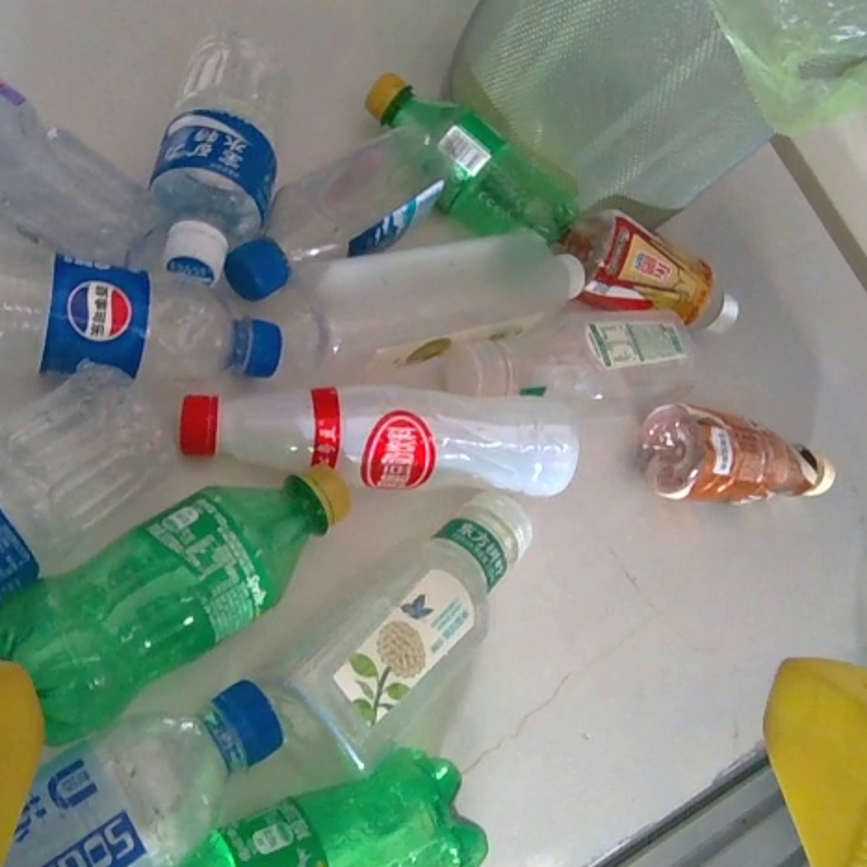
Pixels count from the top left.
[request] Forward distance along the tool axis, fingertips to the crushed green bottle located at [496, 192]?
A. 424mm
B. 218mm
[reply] A
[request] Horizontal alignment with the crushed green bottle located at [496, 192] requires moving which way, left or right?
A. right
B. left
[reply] A
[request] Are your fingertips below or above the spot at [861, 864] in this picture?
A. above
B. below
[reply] A
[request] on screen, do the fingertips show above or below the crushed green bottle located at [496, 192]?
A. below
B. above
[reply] A
